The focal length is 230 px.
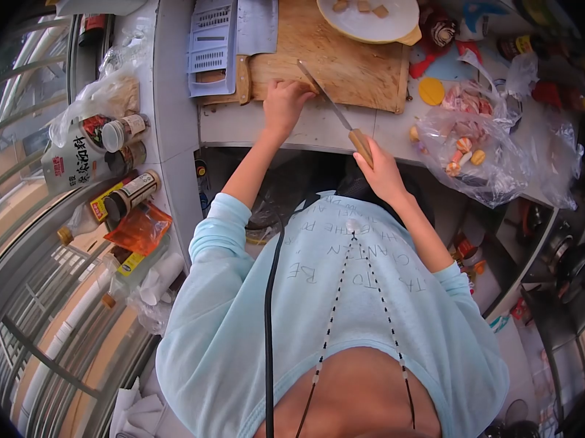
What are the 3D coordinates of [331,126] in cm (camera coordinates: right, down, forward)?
(8.9, -21.2, 47.5)

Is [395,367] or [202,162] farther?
[202,162]

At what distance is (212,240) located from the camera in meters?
0.284

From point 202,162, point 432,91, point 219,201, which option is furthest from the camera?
point 202,162

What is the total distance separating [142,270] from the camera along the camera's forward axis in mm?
421

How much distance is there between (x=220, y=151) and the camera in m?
0.779

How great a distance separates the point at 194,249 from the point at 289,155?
787mm

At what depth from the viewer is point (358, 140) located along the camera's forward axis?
353 mm

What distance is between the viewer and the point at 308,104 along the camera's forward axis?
0.453 meters

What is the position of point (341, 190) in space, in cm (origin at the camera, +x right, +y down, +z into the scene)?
(10.1, -5.9, 45.4)

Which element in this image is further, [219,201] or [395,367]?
[219,201]

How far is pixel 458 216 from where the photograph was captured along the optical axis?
1.153 m

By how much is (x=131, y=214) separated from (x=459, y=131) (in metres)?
0.814

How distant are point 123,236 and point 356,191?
1.759 feet

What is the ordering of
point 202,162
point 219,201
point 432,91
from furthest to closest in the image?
point 202,162 > point 432,91 > point 219,201

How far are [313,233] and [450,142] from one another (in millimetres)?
417

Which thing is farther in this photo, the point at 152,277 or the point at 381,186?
the point at 152,277

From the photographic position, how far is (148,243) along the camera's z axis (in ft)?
1.457

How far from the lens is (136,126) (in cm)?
32.2

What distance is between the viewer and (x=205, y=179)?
0.812 metres

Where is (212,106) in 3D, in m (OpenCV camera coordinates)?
(-0.196, -0.279, 0.479)

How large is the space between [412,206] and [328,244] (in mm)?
170

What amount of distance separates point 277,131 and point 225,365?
354 mm
